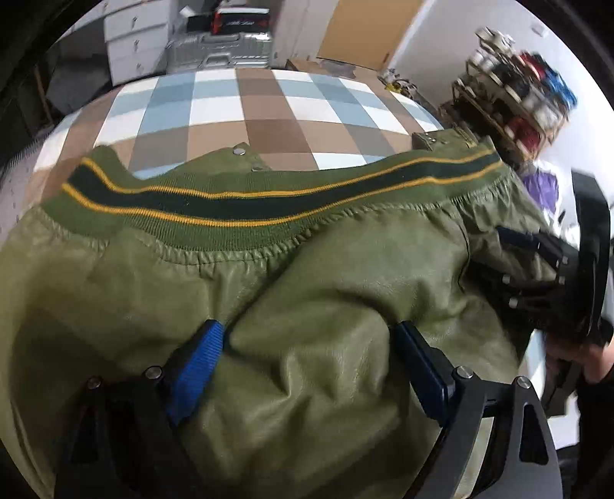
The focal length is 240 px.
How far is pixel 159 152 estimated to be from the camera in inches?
6.46

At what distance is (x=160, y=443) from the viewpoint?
0.042 meters

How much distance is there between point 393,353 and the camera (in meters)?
0.111

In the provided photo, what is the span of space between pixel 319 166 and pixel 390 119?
196 millimetres

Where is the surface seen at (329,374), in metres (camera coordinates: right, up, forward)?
(0.009, -0.048, 0.096)

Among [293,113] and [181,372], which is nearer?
[181,372]

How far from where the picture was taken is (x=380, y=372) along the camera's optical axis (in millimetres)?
102

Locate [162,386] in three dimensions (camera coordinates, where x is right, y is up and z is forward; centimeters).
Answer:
(-5.3, -4.4, 6.6)

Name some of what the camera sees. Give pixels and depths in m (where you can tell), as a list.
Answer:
- checked bed cover (261, 111): 0.220 m
- shoe rack (514, 96)
- wooden door (368, 30)
- folded olive green jacket (307, 276): 0.116 m

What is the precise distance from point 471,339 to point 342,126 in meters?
0.255

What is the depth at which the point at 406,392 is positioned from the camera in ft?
0.312

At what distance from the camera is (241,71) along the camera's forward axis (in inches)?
9.89

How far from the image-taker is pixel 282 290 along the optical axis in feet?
0.378

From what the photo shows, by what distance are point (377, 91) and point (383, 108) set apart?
7.3 centimetres

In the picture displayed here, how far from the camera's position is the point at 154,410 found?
0.176ft

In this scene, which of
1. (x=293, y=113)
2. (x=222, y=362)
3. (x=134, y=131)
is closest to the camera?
(x=222, y=362)

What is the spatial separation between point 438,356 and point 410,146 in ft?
0.964

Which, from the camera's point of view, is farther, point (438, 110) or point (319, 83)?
point (438, 110)
